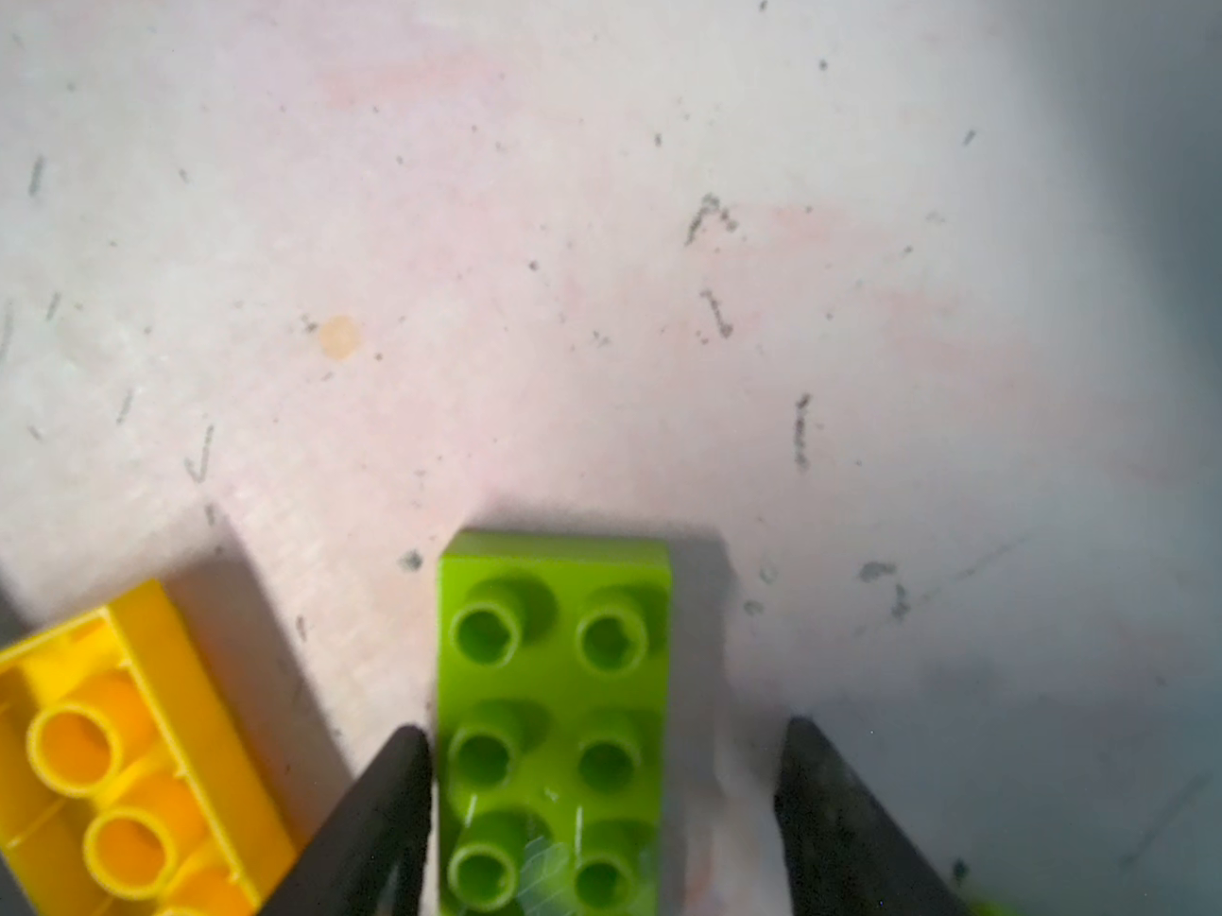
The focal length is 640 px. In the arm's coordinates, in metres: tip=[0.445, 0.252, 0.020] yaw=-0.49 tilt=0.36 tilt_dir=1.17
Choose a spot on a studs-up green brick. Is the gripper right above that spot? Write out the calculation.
Studs-up green brick: pixel (550, 608)
Spot straight below the gripper: (584, 756)
Error right in the picture ≈ -0.004 m
Error up in the picture ≈ 0.025 m
Picture right, in the arm's axes = (cos(yaw), sin(yaw)) = (cos(-0.49), sin(-0.49)) = (0.882, -0.471)
Picture up, in the arm's axes = (-sin(yaw), cos(yaw)) = (0.471, 0.882)
Move = error right × picture right + error up × picture up = -0.004 × (0.882, -0.471) + 0.025 × (0.471, 0.882) = (0.008, 0.024) m
Target = tip + move = (0.445, 0.252) + (0.008, 0.024) = (0.453, 0.276) m
Distance to move = √(0.008² + 0.024²) = 0.025 m
Lined up (within 0.02 m)? 0.025 ≥ 0.02, so no
